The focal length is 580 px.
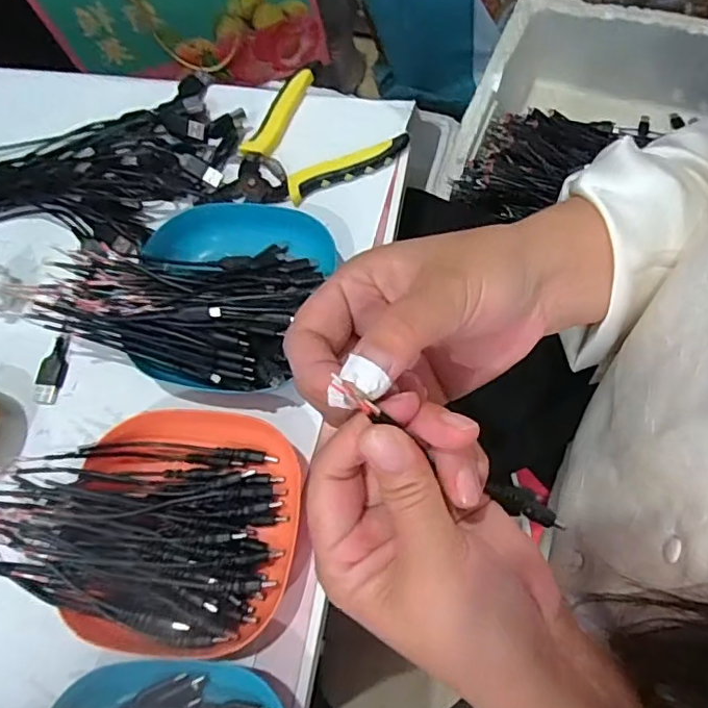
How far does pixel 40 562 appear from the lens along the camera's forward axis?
358 mm

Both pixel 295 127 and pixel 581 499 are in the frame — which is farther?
pixel 295 127

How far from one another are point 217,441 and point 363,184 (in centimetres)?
22.3

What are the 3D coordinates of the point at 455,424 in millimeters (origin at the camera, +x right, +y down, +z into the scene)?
(38, 26, 209)

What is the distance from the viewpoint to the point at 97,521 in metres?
0.366

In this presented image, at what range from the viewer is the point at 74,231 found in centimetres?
47.4

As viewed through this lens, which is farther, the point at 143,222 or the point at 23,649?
the point at 143,222

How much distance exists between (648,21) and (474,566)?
0.776 metres

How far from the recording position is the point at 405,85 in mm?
899

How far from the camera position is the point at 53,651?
37.8cm

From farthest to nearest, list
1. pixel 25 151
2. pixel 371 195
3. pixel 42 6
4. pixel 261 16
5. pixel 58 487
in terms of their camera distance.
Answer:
1. pixel 261 16
2. pixel 42 6
3. pixel 25 151
4. pixel 371 195
5. pixel 58 487

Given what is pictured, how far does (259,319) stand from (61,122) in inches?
10.93

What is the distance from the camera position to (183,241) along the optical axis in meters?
0.442

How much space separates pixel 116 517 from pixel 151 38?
2.155 feet

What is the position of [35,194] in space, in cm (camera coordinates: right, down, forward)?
(-23.5, -12.0, 47.6)

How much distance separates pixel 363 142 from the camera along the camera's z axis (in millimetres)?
471

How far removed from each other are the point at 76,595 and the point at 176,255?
8.98 inches

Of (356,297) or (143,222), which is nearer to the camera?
(356,297)

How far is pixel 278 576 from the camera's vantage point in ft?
1.183

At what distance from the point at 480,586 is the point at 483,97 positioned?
67.8 centimetres

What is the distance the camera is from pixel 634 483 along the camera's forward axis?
0.866ft

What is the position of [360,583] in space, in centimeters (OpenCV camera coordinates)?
(0.4, 8.5, 21.6)

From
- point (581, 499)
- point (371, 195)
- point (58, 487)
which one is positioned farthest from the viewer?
point (371, 195)
